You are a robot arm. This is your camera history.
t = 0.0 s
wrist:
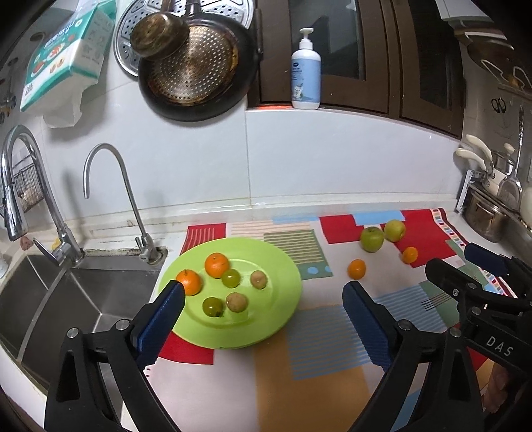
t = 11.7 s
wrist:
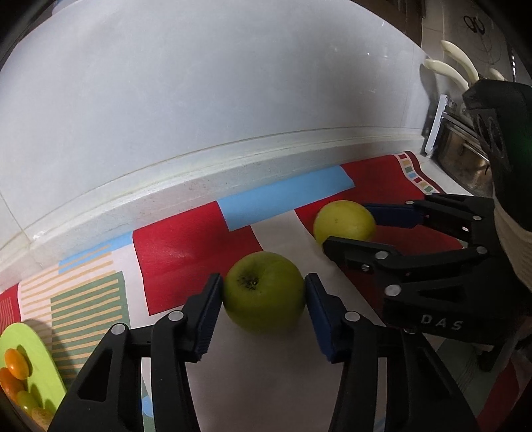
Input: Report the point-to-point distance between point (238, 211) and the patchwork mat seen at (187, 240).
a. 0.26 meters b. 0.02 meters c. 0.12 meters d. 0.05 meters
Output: d
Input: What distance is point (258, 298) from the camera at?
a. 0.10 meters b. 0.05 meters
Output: a
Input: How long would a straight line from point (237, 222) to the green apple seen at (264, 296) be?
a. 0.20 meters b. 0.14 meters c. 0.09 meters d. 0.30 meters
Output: c
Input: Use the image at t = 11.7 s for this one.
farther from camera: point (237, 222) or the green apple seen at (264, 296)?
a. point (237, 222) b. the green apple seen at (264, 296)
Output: a
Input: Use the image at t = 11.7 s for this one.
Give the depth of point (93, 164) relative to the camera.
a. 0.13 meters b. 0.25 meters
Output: a
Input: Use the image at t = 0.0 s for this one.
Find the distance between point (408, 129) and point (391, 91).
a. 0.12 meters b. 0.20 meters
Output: a
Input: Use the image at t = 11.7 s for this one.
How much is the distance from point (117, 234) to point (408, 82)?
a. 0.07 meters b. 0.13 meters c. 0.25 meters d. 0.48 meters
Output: d
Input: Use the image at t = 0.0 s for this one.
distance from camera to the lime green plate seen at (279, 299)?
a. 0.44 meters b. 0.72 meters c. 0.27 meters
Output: c
